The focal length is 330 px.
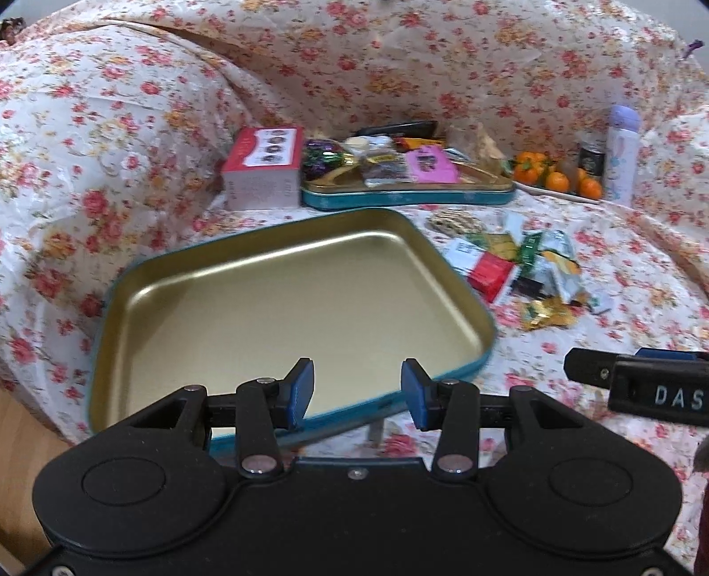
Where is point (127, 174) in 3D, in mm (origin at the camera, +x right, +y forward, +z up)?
(-216, 248, 107)

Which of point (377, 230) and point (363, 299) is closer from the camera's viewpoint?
point (363, 299)

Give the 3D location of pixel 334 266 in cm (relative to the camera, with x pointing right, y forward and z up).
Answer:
(-2.0, 33.0, 2.1)

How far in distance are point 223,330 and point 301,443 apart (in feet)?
0.41

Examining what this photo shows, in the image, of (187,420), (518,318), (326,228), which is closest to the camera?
(187,420)

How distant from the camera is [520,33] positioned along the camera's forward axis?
34.9 cm

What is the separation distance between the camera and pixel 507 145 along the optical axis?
0.53m

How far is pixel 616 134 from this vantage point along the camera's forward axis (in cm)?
38.9

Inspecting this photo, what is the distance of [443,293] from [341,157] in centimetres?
24.6

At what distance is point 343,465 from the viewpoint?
6.1 centimetres

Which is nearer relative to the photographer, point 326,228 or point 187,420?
point 187,420

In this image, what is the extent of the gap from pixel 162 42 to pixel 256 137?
0.23 meters

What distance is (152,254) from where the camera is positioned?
31.4cm

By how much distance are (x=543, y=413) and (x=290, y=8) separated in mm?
522

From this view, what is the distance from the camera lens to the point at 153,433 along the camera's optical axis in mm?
61

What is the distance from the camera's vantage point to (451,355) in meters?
0.25

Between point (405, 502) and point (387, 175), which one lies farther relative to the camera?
point (387, 175)

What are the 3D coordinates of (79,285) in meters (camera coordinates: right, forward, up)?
(-0.235, 0.212, 0.002)

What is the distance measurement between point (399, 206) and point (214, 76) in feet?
1.09

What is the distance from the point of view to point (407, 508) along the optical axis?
0.05 m

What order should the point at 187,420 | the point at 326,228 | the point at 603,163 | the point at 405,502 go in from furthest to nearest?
the point at 603,163, the point at 326,228, the point at 187,420, the point at 405,502

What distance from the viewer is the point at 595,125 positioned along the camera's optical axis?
442mm

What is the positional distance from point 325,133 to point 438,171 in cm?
22.7
